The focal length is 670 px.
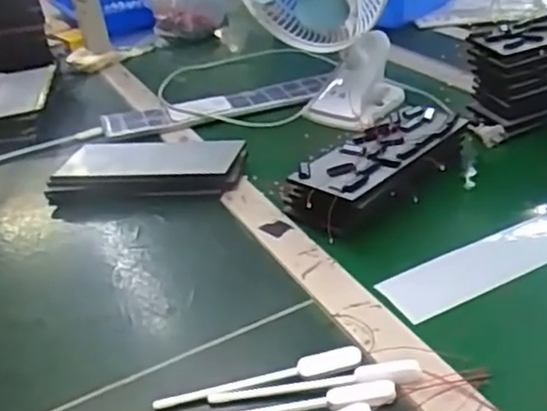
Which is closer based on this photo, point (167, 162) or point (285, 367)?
point (285, 367)

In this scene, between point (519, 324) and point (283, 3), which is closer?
point (519, 324)

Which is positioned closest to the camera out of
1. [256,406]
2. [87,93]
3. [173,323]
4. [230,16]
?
[256,406]

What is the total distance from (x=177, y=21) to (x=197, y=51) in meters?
0.063

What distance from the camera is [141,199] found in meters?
0.735

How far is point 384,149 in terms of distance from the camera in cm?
65.2

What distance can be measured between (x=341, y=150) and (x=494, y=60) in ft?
0.721

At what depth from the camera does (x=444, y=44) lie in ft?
3.652

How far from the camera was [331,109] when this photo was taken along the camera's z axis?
2.810 feet

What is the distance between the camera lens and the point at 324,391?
45.6cm

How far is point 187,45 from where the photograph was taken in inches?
49.29

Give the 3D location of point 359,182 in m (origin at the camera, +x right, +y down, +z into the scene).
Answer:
(0.078, -0.021, 0.607)

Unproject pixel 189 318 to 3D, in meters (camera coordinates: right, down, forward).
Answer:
(-0.065, 0.089, 0.547)

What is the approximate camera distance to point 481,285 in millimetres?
537

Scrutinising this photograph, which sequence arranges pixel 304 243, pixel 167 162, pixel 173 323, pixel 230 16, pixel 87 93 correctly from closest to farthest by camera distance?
1. pixel 173 323
2. pixel 304 243
3. pixel 167 162
4. pixel 87 93
5. pixel 230 16

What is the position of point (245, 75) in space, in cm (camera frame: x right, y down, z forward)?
(-4.7, -22.6, 117.4)

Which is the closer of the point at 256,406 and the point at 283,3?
the point at 256,406

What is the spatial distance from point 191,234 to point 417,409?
1.019ft

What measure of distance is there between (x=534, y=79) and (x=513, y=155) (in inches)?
3.49

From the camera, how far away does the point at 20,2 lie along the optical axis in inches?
45.14

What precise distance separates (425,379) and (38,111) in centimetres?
68.7

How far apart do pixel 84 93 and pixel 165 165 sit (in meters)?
0.373

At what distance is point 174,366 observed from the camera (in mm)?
510
